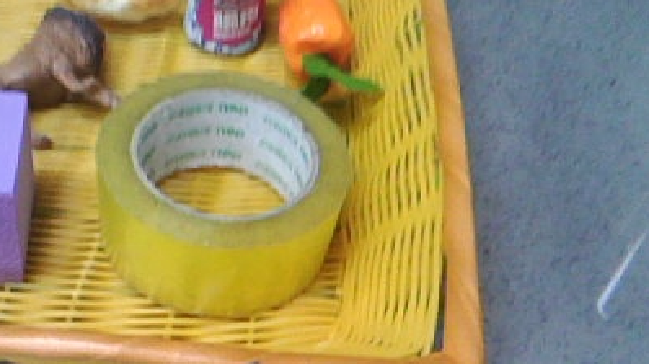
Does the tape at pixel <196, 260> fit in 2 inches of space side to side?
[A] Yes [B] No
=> B
